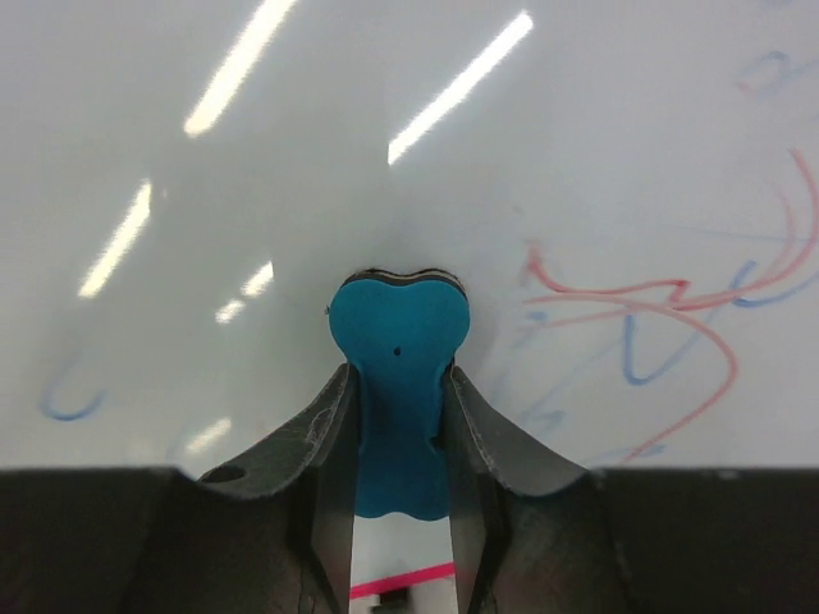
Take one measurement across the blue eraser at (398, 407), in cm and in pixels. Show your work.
True size ≈ 6.3 cm
Edges: (398, 284), (398, 512)
Apparent size = 512 - 284 = 228 px
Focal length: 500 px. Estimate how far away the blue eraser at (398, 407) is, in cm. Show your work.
Depth = focal length * true size / apparent size = 500 * 6.3 / 228 = 13.8 cm
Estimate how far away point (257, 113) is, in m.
0.13
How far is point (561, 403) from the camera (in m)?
0.17
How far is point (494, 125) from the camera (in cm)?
14.2
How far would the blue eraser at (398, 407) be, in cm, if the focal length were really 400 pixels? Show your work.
Depth = focal length * true size / apparent size = 400 * 6.3 / 228 = 11.1 cm
